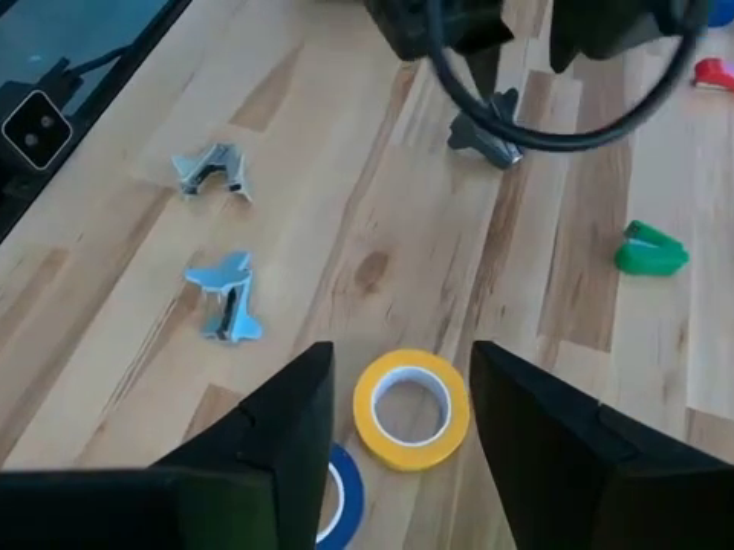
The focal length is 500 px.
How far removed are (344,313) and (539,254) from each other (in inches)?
5.32

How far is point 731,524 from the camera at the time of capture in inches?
1.61

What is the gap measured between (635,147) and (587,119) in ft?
0.14

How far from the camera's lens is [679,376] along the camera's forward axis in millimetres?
291

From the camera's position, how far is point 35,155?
0.35m

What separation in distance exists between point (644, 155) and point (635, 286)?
11.5 centimetres

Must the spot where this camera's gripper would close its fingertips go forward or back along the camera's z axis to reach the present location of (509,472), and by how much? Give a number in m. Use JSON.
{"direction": "back", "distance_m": 0.025}

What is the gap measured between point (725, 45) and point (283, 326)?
44.1 centimetres

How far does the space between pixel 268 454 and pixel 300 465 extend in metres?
0.01

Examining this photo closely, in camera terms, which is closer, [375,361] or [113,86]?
[375,361]

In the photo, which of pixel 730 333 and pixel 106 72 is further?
pixel 106 72

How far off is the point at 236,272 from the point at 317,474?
213 millimetres

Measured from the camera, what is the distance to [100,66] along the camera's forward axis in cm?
40.5

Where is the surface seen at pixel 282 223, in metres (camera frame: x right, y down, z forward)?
(-0.059, -0.036, 0.346)

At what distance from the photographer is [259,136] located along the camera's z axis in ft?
1.26

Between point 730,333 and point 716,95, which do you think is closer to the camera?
point 730,333

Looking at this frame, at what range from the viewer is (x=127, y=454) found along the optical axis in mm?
276

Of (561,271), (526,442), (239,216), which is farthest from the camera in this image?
(239,216)

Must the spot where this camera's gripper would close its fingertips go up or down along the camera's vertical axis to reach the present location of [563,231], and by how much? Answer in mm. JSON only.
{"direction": "up", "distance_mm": 48}

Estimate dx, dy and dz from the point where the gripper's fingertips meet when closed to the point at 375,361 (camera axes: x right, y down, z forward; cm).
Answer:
(-0.5, 3.3, 18.9)

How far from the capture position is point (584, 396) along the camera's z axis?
0.08m

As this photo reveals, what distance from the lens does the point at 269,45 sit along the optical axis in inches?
17.02

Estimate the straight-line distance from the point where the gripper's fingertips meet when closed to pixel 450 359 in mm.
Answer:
196

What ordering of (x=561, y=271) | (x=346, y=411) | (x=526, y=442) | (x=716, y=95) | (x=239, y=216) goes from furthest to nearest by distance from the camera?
(x=716, y=95), (x=239, y=216), (x=561, y=271), (x=346, y=411), (x=526, y=442)

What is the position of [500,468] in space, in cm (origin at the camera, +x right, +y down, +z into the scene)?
(2.4, 3.4, 8.8)

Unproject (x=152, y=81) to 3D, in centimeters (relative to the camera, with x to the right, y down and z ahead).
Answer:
(-18.1, -16.3, 41.3)

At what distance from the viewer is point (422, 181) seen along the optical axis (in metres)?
0.36
